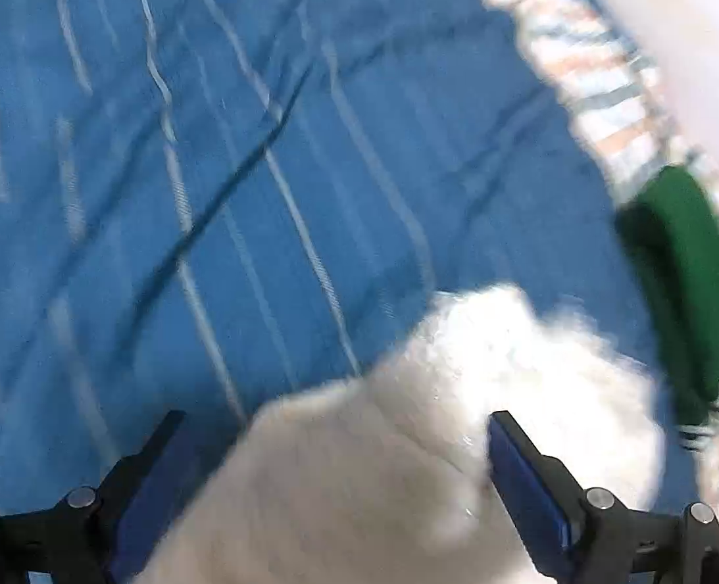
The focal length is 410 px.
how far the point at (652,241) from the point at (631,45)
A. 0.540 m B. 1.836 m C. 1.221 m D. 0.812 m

D

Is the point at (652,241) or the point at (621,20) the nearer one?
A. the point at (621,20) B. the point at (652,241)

B

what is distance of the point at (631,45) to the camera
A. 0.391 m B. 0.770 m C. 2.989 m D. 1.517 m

B

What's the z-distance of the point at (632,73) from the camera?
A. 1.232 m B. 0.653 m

B

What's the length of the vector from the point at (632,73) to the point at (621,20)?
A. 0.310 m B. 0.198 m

A

